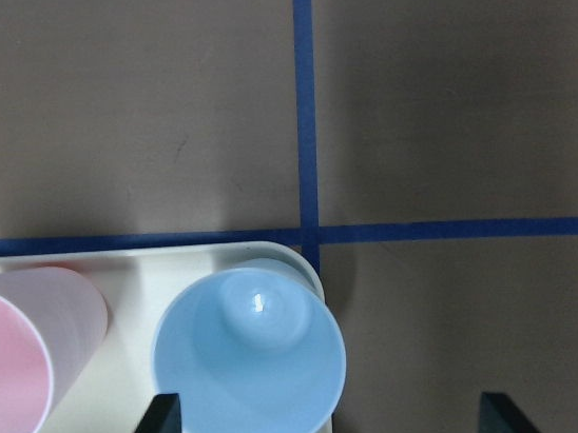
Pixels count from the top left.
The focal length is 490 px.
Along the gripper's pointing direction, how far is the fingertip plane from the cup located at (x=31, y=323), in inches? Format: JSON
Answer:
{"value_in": 1.3}
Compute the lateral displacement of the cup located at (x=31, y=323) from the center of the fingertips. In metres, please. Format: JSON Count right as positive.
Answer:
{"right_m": -0.118}
